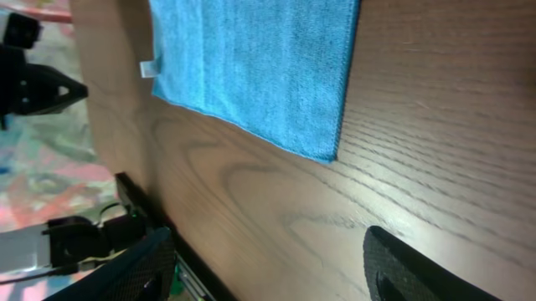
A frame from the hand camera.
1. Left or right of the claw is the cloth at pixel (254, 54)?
Left
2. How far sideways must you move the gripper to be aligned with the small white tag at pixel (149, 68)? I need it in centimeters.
15.7 cm left
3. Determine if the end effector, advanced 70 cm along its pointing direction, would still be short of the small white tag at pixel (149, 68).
No
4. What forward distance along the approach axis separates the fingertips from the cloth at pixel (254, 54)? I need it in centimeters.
16.6 cm
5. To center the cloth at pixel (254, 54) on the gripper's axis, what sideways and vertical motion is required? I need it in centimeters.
1.1 cm left, 4.9 cm up
